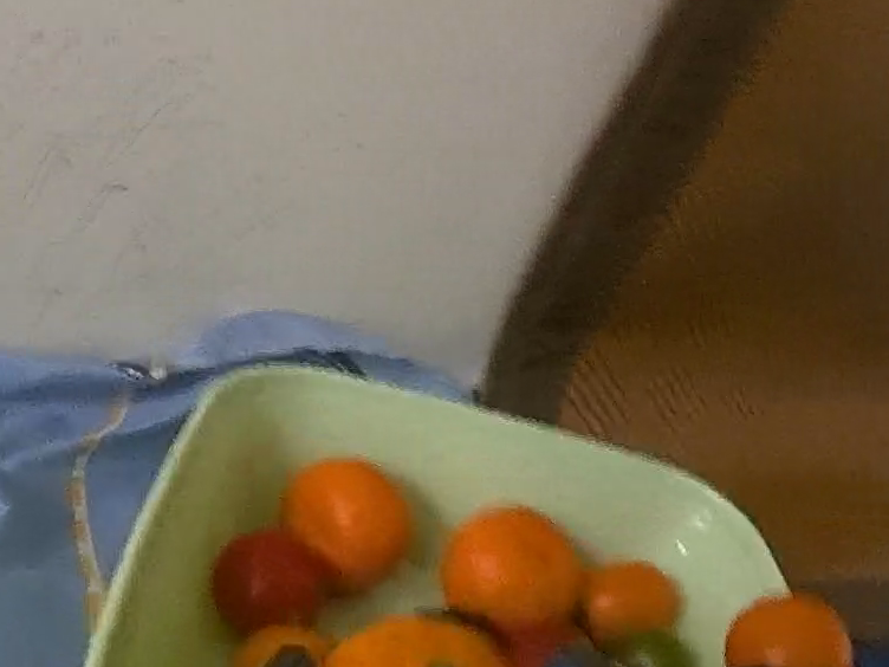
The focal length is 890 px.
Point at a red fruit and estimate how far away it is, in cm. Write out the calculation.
Pixel: (268, 580)
Edge pixels: (212, 590), (327, 569)
Apparent size = √((327 - 212)² + (590 - 569)²) = 117 px
True size ≈ 3.1 cm
Depth = focal length × true size / apparent size = 890 × 3.1 / 117 = 23.6 cm
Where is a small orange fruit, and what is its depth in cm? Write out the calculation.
Pixel: (512, 569)
Edge pixels: (449, 539), (580, 597)
Apparent size = √((580 - 449)² + (597 - 539)²) = 143 px
True size ≈ 4.1 cm
Depth = focal length × true size / apparent size = 890 × 4.1 / 143 = 25.5 cm
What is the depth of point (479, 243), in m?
0.307
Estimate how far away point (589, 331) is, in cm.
33.2
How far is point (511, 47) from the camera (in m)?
0.260
